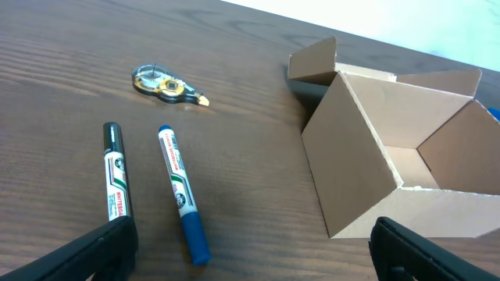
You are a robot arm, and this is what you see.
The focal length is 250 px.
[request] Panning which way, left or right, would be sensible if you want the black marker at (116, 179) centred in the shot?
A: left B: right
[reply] A
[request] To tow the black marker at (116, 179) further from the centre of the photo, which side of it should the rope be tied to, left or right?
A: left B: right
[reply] A
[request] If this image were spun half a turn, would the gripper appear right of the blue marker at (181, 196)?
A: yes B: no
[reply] B
